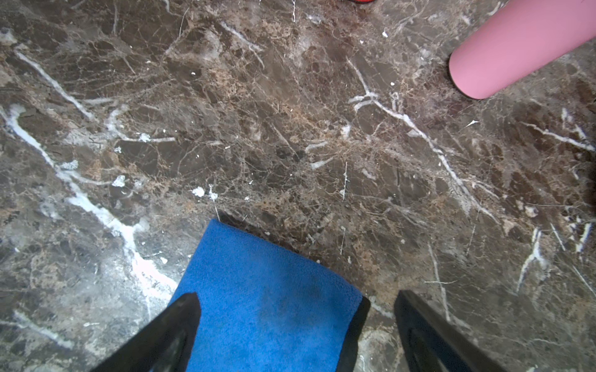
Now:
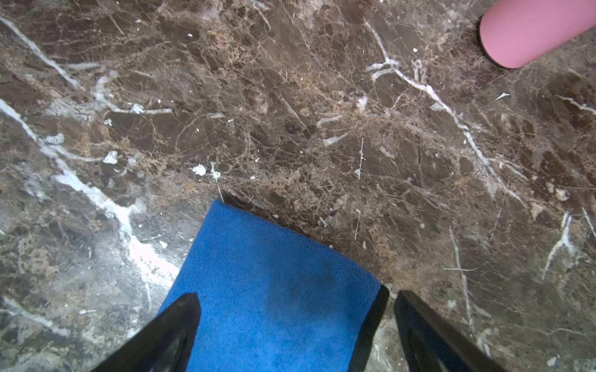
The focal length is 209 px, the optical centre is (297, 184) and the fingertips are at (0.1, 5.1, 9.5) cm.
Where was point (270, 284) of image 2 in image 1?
[261, 296]
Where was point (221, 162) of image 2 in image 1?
[218, 185]
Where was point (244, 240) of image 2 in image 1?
[238, 256]
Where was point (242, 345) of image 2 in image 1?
[234, 355]
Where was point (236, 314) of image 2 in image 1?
[229, 325]
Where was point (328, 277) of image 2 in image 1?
[315, 290]
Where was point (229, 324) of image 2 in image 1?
[223, 335]
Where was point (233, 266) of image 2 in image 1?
[227, 280]
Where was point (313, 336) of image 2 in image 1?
[301, 346]
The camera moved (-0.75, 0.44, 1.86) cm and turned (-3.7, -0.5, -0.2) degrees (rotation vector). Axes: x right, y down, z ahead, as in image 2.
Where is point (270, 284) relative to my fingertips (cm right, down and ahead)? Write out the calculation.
Match in image 1: (261, 296)
Lens distortion: small
Without the rotation = (261, 296) rotated by (3.7, 0.5, 0.2) degrees = (264, 279)
Disparity in x = 264 - 270 = -6 px, too small to triangulate
Estimated depth: about 15.0 cm
Right of the camera: about -2.0 cm
Down from the camera: about 6.7 cm
Offset = (right, down, depth) - fingertips = (-2.0, 6.7, 15.0) - (0.1, 5.1, 9.5) = (-2.1, 1.6, 5.5) cm
Would closing now pinch that exact spot? no
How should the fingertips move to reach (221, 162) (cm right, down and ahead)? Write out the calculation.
Match in image 1: (218, 185)
Lens distortion: small
Without the rotation = (218, 185) rotated by (3.7, 0.5, 0.2) degrees = (220, 171)
Disparity in y = 171 - 162 = 9 px, too small to triangulate
Estimated depth: about 16.7 cm
Right of the camera: about -6.1 cm
Down from the camera: about -1.6 cm
Offset = (right, down, depth) - fingertips = (-6.1, -1.6, 16.7) - (0.1, 5.1, 9.5) = (-6.2, -6.7, 7.2) cm
Would closing now pinch that exact spot? no
